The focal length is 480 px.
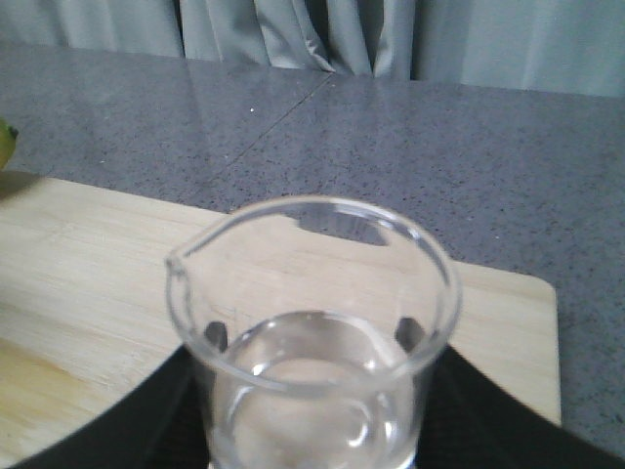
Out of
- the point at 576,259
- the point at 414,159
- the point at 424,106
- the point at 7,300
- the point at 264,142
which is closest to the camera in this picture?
the point at 7,300

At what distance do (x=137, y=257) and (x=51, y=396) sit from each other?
3.12 inches

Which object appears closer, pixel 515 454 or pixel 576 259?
pixel 515 454

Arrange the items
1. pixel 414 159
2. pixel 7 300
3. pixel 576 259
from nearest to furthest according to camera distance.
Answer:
pixel 7 300 → pixel 576 259 → pixel 414 159

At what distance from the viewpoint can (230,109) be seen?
0.450m

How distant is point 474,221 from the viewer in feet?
0.942

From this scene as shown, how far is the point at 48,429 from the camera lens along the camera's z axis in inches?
6.24

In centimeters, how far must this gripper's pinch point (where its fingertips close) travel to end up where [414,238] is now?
3.9

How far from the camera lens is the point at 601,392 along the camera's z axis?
187 millimetres

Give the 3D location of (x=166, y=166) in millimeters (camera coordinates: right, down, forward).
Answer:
(-111, -43, 357)

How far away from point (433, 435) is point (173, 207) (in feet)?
0.712

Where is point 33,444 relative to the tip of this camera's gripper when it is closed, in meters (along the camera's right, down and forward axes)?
(-0.091, 0.039, 0.037)

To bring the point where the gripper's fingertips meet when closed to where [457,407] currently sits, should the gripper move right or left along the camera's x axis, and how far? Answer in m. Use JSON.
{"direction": "right", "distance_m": 0.021}

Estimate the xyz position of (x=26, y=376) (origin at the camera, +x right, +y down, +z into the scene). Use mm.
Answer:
(-106, 56, 177)

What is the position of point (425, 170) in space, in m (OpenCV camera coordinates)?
(0.078, -0.038, 0.342)

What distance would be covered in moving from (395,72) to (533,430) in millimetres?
484

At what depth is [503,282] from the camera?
0.698 ft

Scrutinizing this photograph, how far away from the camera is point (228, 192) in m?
0.321

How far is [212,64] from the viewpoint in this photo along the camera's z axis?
0.575 metres

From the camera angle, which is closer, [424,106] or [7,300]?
[7,300]

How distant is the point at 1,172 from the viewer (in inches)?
12.33

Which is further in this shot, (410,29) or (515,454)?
(410,29)

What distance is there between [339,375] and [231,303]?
0.025 metres

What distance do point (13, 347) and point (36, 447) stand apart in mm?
52

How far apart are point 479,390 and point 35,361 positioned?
170 millimetres

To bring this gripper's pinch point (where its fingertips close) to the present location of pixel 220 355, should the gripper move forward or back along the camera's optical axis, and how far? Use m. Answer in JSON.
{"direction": "back", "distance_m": 0.018}

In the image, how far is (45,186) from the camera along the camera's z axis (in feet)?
0.973
